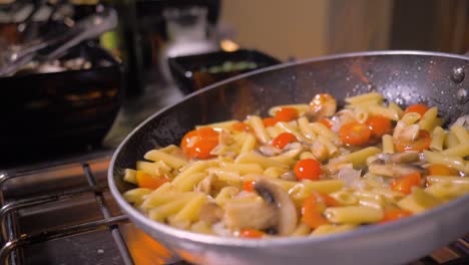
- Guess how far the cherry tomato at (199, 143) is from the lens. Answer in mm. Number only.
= 699
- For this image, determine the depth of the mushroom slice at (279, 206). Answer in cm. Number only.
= 55.8
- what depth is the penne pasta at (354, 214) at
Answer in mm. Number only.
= 554
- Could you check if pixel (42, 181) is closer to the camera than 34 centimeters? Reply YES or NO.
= NO
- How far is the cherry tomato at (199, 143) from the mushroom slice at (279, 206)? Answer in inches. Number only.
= 6.3
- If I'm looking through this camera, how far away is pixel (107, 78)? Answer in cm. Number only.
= 84.3
